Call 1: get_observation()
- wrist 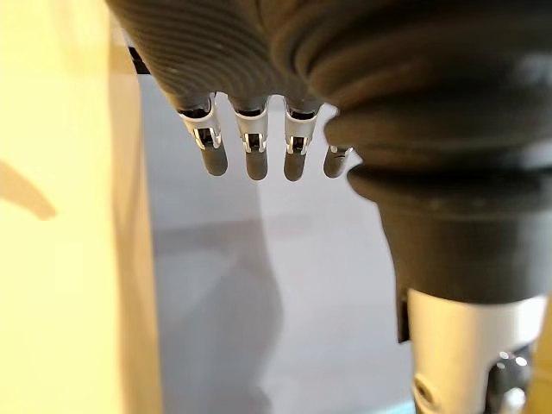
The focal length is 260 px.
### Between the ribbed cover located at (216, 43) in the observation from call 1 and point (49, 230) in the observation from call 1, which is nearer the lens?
the ribbed cover located at (216, 43) in the observation from call 1

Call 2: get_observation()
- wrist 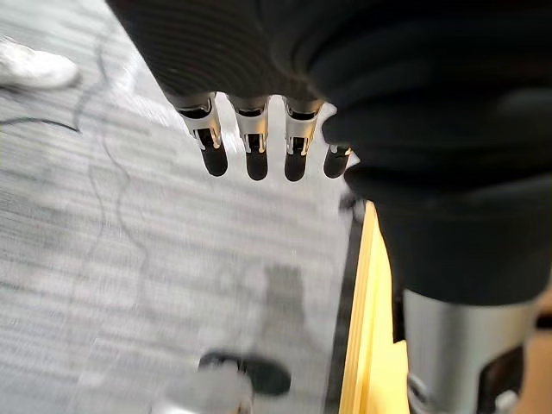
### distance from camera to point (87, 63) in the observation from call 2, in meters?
0.678 m

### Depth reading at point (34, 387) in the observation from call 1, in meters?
0.116 m

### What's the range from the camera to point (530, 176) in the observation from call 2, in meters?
0.047 m

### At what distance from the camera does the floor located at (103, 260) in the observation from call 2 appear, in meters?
0.524 m

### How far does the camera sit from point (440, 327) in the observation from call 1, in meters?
0.084 m

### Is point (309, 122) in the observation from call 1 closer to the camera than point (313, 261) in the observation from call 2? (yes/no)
yes

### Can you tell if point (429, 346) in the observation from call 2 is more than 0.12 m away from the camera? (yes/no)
no

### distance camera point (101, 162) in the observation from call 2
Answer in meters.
0.594 m

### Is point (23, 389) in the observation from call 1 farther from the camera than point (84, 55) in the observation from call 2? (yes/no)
no

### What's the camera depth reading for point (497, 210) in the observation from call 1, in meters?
0.053 m

